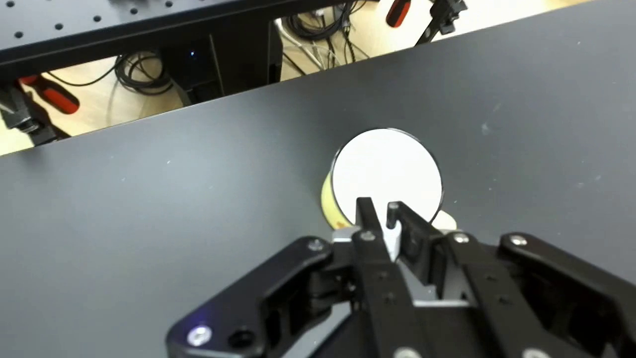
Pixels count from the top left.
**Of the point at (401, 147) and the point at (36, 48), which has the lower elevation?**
point at (36, 48)

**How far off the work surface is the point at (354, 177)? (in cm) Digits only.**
9.7

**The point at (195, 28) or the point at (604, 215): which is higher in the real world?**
point at (195, 28)

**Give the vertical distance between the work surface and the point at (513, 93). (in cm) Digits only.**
0.0

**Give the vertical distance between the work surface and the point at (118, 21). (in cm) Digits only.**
6.7

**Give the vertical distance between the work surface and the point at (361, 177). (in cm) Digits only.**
9.8

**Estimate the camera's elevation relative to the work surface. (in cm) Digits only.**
36.4

